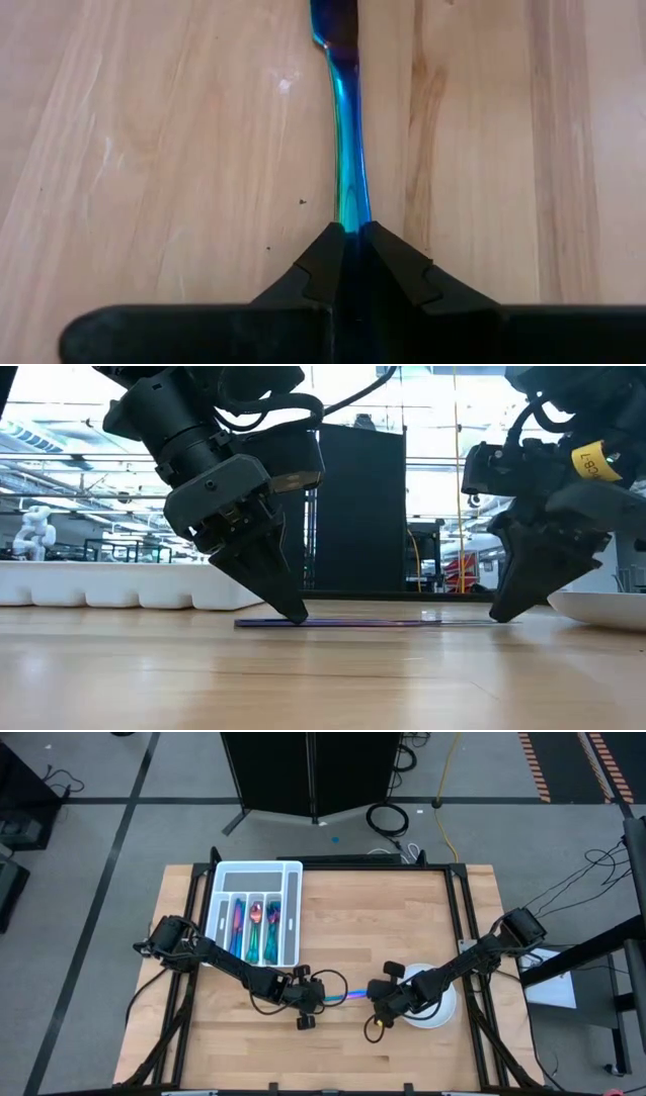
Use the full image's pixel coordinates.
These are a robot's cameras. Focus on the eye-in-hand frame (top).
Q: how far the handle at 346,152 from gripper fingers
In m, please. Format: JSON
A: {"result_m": 0.035}
